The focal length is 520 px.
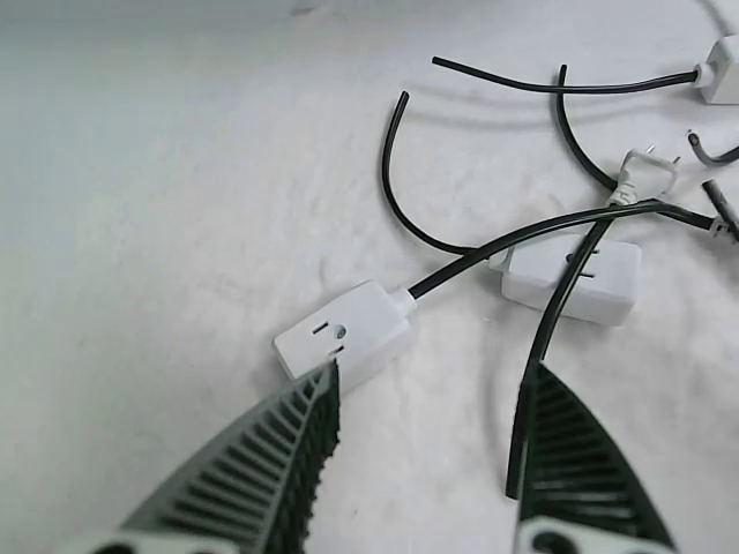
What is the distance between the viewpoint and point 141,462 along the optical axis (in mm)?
183

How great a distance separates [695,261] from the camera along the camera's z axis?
0.197 meters

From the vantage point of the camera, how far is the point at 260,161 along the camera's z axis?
0.237 metres

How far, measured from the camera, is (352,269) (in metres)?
0.210

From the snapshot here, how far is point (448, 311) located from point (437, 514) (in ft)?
0.228

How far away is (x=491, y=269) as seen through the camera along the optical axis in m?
0.203

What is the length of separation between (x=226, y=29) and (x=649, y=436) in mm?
264

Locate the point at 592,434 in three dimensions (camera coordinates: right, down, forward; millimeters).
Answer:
(42, 30, 96)

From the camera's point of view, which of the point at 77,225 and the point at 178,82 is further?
the point at 178,82

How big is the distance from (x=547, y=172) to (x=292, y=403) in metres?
0.162

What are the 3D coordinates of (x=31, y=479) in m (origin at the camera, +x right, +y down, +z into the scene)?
(-0.115, 0.073, 0.184)

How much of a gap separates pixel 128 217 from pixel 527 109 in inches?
7.20

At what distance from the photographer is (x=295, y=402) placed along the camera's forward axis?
4.30 inches

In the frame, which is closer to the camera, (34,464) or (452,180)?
(34,464)

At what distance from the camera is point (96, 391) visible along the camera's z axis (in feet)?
0.643

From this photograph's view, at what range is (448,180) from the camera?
0.736 ft

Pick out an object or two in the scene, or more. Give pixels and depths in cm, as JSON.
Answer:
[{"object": "outlet socket", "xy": [343, 335], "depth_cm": 17.9}]

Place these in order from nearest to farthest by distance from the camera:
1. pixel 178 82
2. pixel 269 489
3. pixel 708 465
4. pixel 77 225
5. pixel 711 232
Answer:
pixel 269 489 → pixel 708 465 → pixel 711 232 → pixel 77 225 → pixel 178 82
